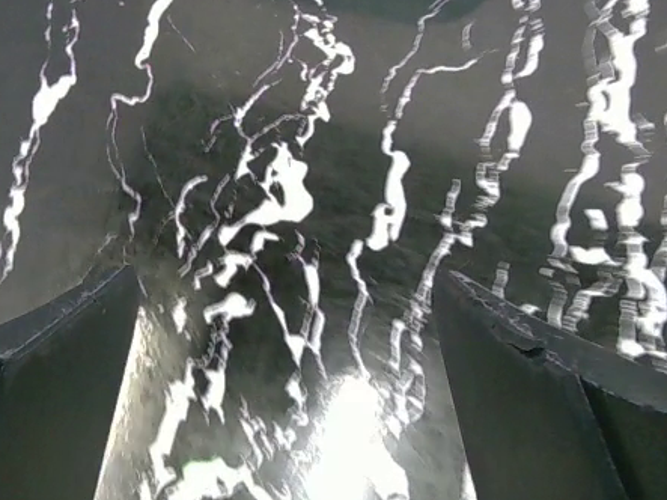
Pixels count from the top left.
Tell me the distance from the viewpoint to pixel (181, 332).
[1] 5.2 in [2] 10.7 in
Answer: [2] 10.7 in
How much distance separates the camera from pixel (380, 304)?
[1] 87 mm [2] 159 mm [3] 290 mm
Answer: [3] 290 mm
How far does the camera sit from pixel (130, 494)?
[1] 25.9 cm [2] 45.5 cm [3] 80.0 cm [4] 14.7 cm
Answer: [1] 25.9 cm
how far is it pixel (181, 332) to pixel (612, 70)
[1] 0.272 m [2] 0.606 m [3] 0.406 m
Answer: [1] 0.272 m
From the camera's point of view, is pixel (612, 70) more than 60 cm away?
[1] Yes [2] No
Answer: [2] No
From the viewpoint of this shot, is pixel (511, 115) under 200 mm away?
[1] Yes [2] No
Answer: [2] No
